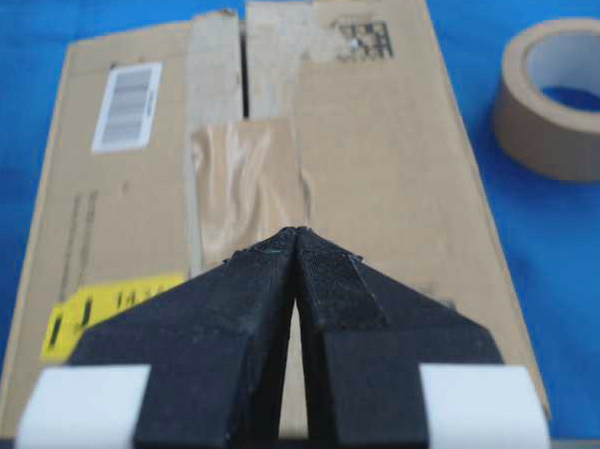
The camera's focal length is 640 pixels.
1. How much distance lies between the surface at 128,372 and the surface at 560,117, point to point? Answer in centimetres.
36.9 cm
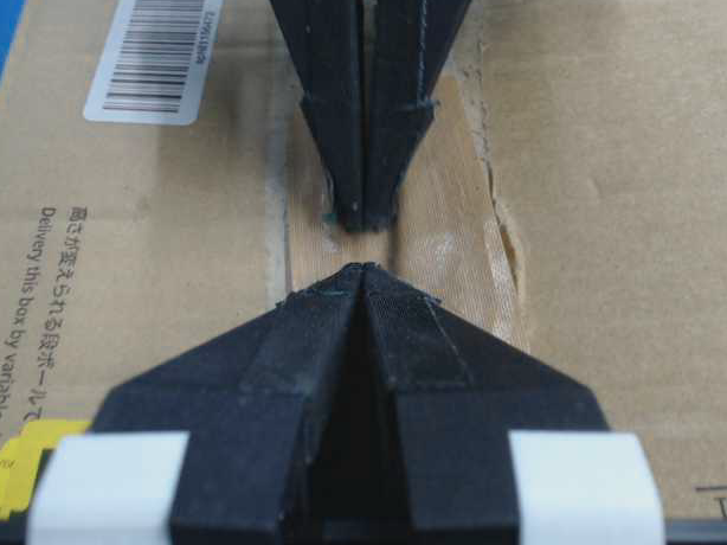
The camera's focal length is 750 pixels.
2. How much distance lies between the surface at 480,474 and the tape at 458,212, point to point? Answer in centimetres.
10.0 cm
